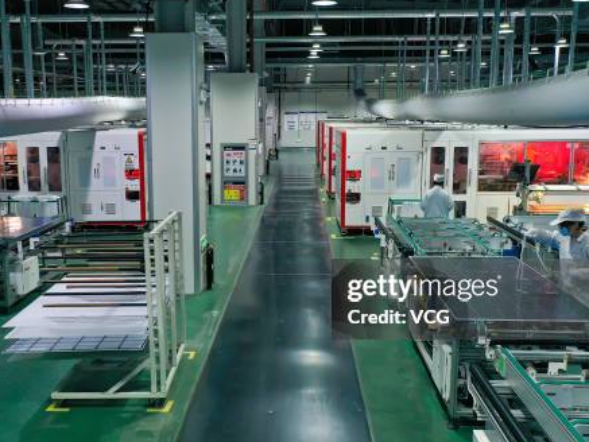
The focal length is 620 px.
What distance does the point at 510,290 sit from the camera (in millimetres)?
6161

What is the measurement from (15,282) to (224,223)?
278 inches

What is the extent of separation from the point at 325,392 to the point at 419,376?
112 centimetres

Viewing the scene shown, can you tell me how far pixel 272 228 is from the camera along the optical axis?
1478 centimetres

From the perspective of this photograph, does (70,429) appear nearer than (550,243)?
Yes

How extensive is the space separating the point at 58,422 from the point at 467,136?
31.6 ft

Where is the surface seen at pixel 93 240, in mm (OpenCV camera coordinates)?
(-2025, 197, 6179)

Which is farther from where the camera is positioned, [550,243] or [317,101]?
[317,101]

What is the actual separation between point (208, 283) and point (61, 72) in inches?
972

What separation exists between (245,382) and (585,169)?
954 centimetres

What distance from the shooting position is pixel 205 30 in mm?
13814

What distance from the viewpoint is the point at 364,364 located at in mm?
6989

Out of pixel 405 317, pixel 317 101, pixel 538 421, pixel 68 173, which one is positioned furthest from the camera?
pixel 317 101

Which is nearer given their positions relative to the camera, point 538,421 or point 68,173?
point 538,421

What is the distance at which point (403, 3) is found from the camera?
19.2 meters

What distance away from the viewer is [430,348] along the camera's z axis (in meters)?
6.85

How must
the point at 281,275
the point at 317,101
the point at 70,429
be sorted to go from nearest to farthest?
the point at 70,429, the point at 281,275, the point at 317,101

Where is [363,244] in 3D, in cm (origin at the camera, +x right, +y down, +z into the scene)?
(140, 48, 1289)

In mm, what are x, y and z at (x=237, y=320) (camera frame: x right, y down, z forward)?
(-760, 1328, 8318)

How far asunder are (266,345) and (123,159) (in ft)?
23.9

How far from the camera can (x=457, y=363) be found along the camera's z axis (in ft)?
18.2

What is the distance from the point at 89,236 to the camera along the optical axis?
619 centimetres

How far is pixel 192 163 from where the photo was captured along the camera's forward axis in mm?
8984
